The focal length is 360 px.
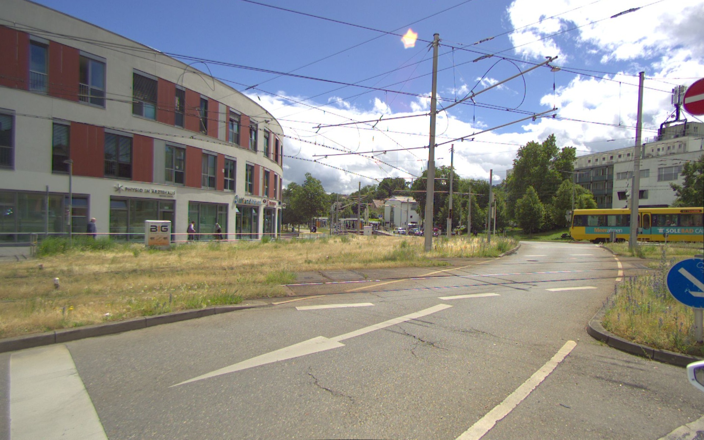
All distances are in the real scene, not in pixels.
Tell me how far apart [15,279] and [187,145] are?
19.3 meters

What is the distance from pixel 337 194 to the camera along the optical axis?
64.4 meters

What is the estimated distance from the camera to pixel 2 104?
59.7 ft

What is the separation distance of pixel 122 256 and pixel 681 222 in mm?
44160

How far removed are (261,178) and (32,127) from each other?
19213 millimetres

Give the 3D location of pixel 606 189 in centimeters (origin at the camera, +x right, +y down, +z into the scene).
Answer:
(5541, -705, 7936)

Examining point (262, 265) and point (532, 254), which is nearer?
point (262, 265)

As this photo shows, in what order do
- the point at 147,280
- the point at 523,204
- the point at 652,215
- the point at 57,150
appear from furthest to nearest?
the point at 523,204 → the point at 652,215 → the point at 57,150 → the point at 147,280

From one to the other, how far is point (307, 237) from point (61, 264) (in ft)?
55.5

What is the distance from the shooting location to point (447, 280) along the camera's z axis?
31.4 ft

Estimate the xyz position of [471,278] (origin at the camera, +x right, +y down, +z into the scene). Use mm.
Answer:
(3209, 1468, 9942)

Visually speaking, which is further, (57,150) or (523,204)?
(523,204)

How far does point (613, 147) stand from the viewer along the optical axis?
256 ft

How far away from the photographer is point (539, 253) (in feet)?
57.9

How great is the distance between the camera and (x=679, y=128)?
68.9 meters

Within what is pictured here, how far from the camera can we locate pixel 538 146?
254 feet

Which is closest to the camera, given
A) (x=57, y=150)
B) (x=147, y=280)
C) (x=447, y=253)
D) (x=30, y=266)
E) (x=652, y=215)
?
(x=147, y=280)

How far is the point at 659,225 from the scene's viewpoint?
34357 mm

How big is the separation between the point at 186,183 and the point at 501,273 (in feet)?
77.1

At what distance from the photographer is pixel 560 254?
17407 millimetres

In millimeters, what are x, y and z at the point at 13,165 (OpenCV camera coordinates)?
(-17558, -2810, 18590)

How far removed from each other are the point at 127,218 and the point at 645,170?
259ft
